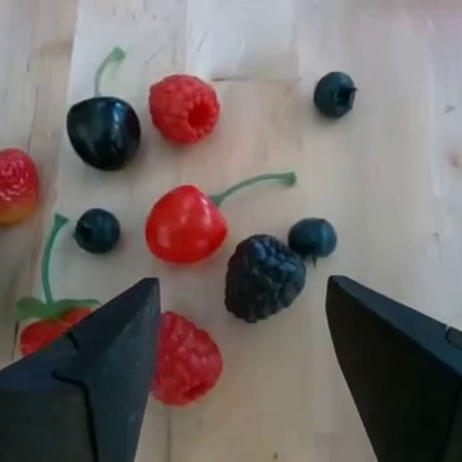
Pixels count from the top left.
Of the two objects, the small dark knobbly blackberry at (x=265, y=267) and the tiny round blueberry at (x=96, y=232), the one with the shorter real length is the tiny round blueberry.
Taking the tiny round blueberry as reference, the small dark knobbly blackberry appears on the right side in the photo.
The way the big dark round fruit at (x=103, y=119) must go, vertically in the frame, to land at the small dark knobbly blackberry is down.
The big dark round fruit at (x=103, y=119) is the target; the vertical direction the tiny round blueberry needs to travel in the image is up.
Horizontal move in the image needed to bring the small dark knobbly blackberry to the big dark round fruit at (x=103, y=119): left.
